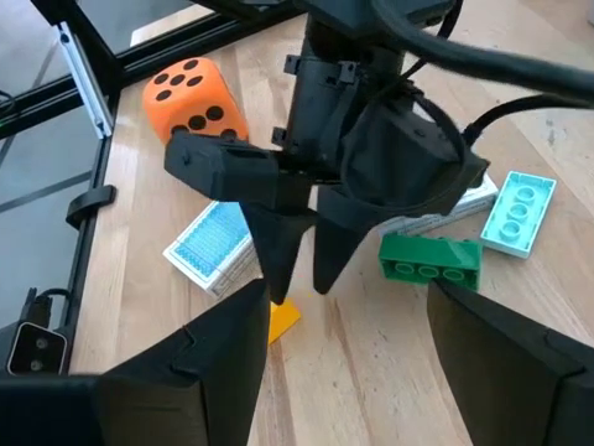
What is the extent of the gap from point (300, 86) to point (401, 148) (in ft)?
0.226

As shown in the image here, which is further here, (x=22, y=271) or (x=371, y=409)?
(x=22, y=271)

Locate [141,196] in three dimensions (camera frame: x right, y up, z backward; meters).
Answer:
(-0.168, 0.029, -0.438)

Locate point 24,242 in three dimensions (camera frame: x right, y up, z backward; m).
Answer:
(-1.250, -0.088, -1.852)

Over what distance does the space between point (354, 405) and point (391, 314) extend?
6.5cm

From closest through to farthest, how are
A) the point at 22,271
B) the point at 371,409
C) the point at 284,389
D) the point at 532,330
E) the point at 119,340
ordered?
the point at 532,330 < the point at 371,409 < the point at 284,389 < the point at 119,340 < the point at 22,271

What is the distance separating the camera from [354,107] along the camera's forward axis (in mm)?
201

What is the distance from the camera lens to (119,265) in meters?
0.387

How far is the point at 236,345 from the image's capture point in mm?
73

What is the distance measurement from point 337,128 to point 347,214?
0.067 meters

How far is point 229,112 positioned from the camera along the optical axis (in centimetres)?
39.3

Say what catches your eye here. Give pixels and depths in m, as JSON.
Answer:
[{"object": "green brick", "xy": [430, 258], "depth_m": 0.255}, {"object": "pale teal brick", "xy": [517, 212], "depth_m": 0.276}]

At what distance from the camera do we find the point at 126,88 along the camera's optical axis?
59.9 centimetres

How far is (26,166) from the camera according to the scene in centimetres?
226.9

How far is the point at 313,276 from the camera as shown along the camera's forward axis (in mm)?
282

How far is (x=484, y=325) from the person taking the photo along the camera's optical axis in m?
0.076

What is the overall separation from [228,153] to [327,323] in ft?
0.527

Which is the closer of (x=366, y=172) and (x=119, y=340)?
(x=366, y=172)
